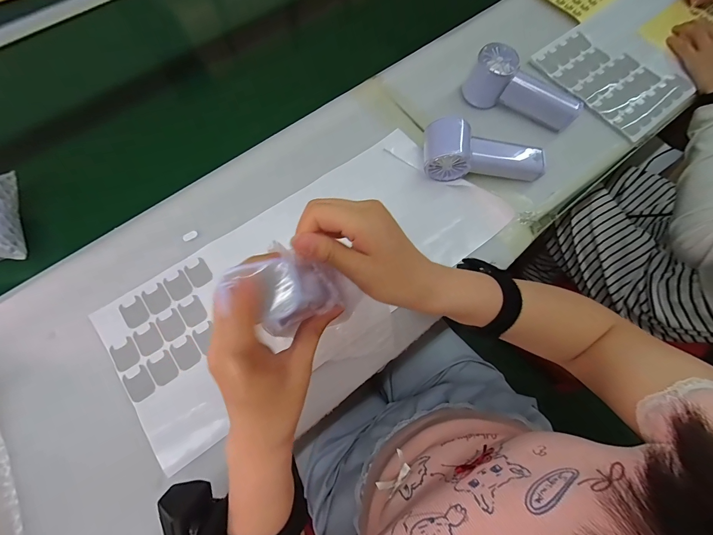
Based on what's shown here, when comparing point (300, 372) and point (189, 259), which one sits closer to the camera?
point (300, 372)

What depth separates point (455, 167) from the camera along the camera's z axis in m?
0.40

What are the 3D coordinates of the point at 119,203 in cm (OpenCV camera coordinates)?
(-35.7, -9.6, 48.3)

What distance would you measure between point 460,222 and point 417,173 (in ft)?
0.29

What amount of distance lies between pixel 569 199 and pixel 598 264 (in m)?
0.28

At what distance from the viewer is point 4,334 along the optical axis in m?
0.34

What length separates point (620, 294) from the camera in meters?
0.60

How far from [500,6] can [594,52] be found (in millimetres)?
162

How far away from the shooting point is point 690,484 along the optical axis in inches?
5.64

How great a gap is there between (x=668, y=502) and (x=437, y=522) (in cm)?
12.5

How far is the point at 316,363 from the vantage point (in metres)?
0.34

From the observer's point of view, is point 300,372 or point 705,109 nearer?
point 300,372

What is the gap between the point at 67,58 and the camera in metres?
0.58

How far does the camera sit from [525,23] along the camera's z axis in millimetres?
512

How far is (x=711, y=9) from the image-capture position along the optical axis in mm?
538

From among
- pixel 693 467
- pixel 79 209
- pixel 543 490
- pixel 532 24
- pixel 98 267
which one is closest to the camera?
pixel 693 467

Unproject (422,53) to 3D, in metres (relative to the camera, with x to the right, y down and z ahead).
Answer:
(0.113, -0.367, 0.550)

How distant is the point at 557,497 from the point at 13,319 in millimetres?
510

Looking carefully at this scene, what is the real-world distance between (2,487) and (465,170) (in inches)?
22.71

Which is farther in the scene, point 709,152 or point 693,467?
point 709,152

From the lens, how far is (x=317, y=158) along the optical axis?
0.46 m

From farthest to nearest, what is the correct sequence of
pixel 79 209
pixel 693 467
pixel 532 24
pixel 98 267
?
1. pixel 532 24
2. pixel 79 209
3. pixel 98 267
4. pixel 693 467

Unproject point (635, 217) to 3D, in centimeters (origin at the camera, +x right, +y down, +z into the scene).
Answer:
(58.2, -10.4, 66.9)
